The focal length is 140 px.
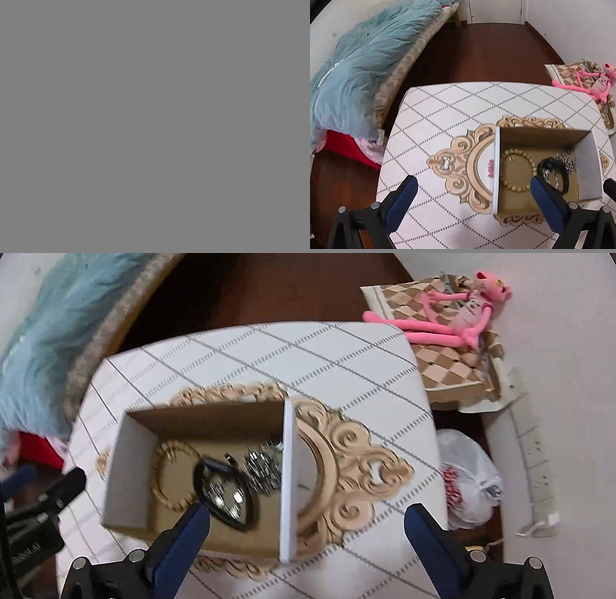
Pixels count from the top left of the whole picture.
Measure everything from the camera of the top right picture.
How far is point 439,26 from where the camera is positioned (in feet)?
2.833

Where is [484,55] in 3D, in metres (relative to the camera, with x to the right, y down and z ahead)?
(0.196, -0.673, 1.197)

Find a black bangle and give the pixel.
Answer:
[553, 174]

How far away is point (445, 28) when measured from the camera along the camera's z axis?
5.942 ft

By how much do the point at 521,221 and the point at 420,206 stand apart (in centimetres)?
18.0

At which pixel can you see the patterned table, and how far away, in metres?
(450, 109), 0.312 metres

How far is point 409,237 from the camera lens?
17.8cm

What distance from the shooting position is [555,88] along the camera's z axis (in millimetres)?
306

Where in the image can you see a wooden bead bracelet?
(517, 170)

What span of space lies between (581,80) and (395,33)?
103.9 centimetres

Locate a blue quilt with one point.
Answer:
(356, 74)

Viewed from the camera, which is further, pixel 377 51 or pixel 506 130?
pixel 377 51

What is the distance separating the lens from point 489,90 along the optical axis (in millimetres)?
327

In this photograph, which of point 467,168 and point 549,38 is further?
point 549,38

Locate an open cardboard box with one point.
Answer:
[590, 163]

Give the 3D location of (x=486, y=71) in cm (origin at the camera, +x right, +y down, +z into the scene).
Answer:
(18.7, -43.2, 105.1)

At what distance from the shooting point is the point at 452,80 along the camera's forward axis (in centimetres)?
104.6

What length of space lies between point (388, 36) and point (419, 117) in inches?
17.98

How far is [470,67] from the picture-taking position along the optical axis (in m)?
1.105

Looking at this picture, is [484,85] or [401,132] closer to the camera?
[401,132]

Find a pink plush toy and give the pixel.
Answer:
[599, 80]

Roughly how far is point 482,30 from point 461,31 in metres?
0.303

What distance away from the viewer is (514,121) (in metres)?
0.272
